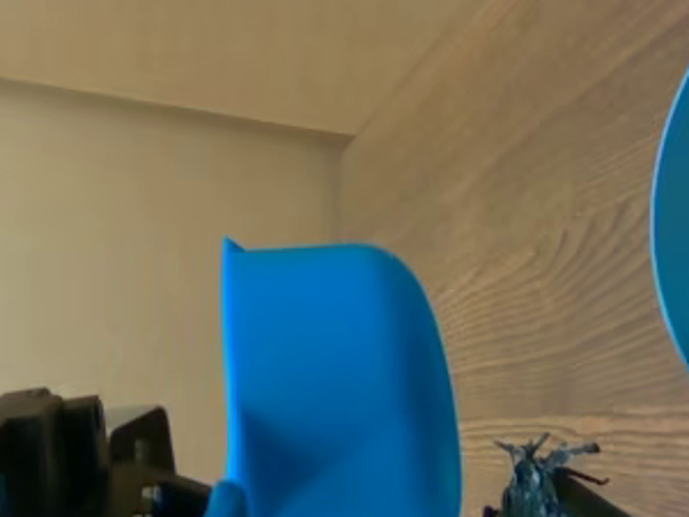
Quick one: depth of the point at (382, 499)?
16.4 cm
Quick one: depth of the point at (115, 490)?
18.4 cm
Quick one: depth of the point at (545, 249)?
55.1 cm
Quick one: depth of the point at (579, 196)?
51.5 cm
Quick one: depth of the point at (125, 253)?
84.5 cm
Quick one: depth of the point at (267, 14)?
70.9 cm
